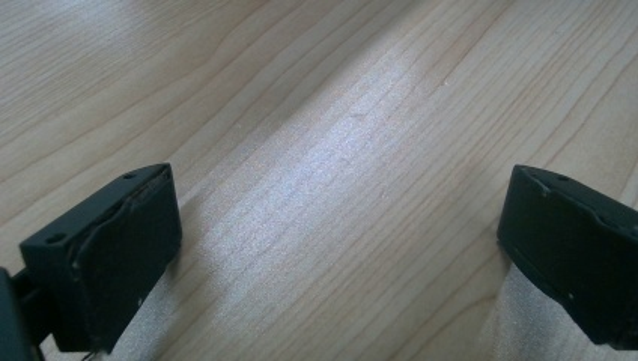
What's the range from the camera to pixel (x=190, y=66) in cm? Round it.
Pixel (x=190, y=66) has a depth from the camera of 12 centimetres.
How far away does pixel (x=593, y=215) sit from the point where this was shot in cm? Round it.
In this image, the depth of pixel (x=593, y=215) is roughly 6 centimetres.
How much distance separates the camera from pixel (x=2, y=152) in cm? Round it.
The z-distance from the camera to pixel (x=2, y=152) is 11 centimetres.
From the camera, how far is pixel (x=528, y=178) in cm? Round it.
The camera's distance to pixel (x=528, y=178) comes out to 8 centimetres.
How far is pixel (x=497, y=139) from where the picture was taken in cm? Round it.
The distance from the camera to pixel (x=497, y=139) is 11 centimetres.
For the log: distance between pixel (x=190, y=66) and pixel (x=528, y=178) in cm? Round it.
The actual distance between pixel (x=190, y=66) and pixel (x=528, y=178) is close to 12 centimetres.
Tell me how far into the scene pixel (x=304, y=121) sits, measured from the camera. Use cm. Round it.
In camera coordinates, pixel (x=304, y=121) has a depth of 11 centimetres.
